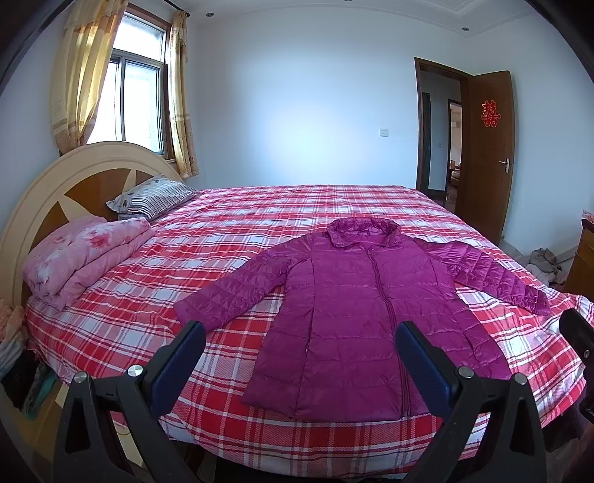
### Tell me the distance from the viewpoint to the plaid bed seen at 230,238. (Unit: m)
0.801 m.

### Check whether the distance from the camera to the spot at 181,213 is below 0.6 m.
No.

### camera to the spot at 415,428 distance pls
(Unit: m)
0.230 m.

